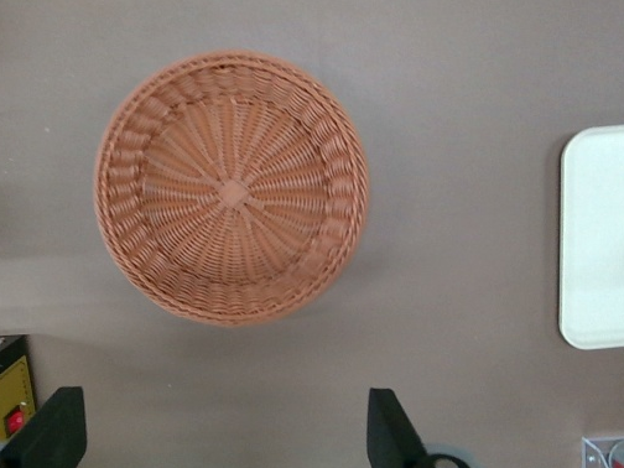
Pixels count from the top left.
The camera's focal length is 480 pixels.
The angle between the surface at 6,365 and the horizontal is 87°.
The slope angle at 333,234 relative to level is 51°.
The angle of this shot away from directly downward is 10°.
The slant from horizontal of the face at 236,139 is 2°.
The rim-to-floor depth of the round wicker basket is 5 cm.
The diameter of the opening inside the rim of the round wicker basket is 27 cm.
